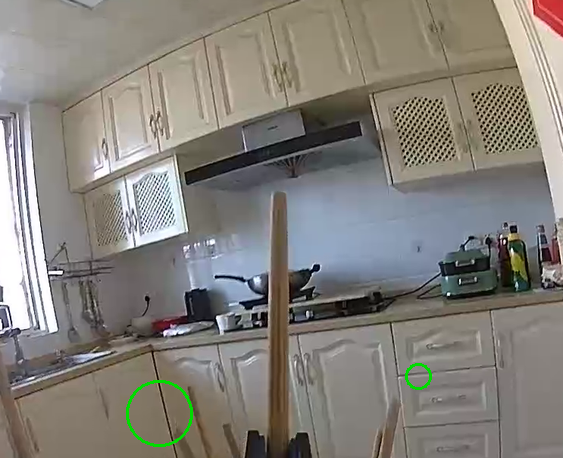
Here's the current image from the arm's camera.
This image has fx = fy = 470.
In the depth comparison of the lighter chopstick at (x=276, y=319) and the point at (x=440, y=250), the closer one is the lighter chopstick at (x=276, y=319).
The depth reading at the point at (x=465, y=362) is 5.4 ft.
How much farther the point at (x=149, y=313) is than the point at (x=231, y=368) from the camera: 2.7 ft.
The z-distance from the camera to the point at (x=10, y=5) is 5.3 ft.
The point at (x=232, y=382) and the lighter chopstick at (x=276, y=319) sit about 6.6 ft from each other.
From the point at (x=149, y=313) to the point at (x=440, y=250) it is 5.9 ft.
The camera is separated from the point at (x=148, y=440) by 6.6 ft.
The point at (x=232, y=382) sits 6.7 ft from the camera.
